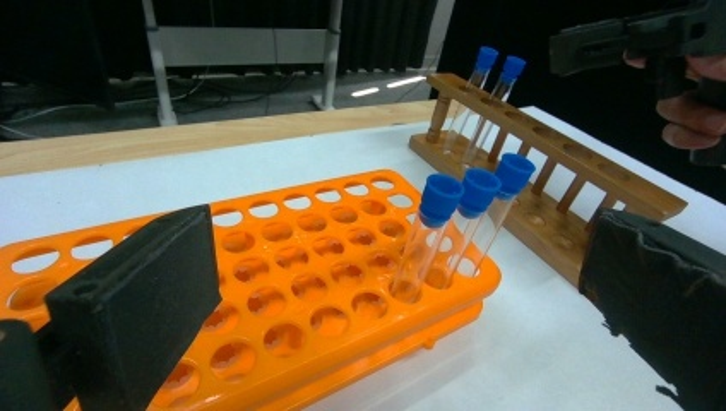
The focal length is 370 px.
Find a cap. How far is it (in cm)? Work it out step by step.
Position in the image: (482, 184)
Endpoints: (462, 213), (487, 172)
Apparent span = sqrt((487 - 462)^2 + (213 - 172)^2) = 48 px
Actual span: about 2.2 cm
Depth = focal length * actual span / apparent span = 370 * 2.2 / 48 = 17.0 cm
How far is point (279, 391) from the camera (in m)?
0.154
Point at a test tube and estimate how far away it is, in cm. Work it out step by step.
Position in the image: (442, 190)
Endpoints: (410, 233), (439, 243)
Apparent span = sqrt((439 - 410)^2 + (243 - 233)^2) = 31 px
Actual span: about 1.4 cm
Depth = focal length * actual span / apparent span = 370 * 1.4 / 31 = 16.7 cm
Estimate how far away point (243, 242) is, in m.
0.214
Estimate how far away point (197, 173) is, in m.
0.330
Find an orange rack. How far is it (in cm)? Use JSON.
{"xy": [309, 326], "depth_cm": 17.0}
